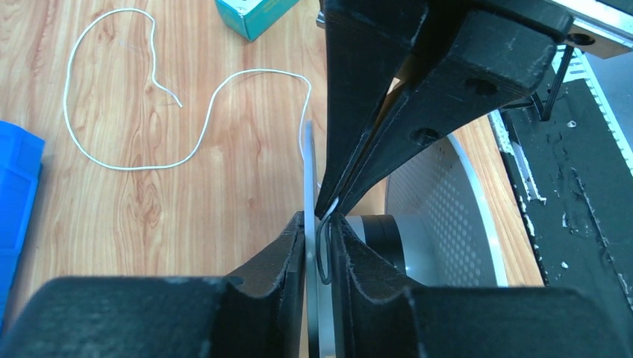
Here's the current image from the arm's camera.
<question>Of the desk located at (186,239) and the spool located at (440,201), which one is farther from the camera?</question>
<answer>the desk</answer>
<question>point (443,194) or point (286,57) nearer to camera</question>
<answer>point (443,194)</answer>
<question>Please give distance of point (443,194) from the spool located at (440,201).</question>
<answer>~0.5 cm</answer>
